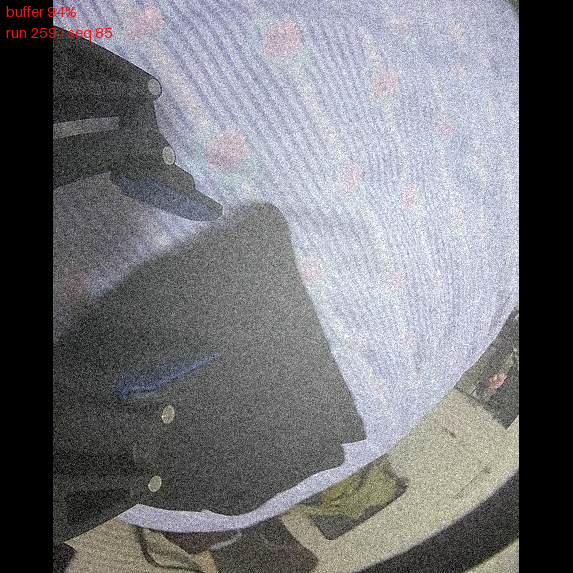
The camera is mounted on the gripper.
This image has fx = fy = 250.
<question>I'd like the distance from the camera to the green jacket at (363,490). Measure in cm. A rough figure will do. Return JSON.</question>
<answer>{"answer_cm": 114}</answer>
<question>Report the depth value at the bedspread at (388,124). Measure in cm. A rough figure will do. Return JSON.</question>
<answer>{"answer_cm": 12}</answer>
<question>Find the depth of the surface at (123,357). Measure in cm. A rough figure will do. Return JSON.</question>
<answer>{"answer_cm": 10}</answer>
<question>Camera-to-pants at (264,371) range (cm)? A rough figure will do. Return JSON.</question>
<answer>{"answer_cm": 14}</answer>
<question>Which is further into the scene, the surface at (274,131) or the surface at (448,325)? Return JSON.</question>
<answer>{"answer": "surface at (448,325)"}</answer>
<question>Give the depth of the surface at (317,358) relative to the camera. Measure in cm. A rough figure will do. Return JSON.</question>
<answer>{"answer_cm": 15}</answer>
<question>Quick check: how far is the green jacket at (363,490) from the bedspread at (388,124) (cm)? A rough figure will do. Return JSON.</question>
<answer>{"answer_cm": 177}</answer>
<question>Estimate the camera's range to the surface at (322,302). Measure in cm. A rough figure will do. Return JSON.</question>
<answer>{"answer_cm": 15}</answer>
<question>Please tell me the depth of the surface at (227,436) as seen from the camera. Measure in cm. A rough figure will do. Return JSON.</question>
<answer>{"answer_cm": 15}</answer>
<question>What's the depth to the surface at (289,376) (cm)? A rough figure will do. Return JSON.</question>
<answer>{"answer_cm": 15}</answer>
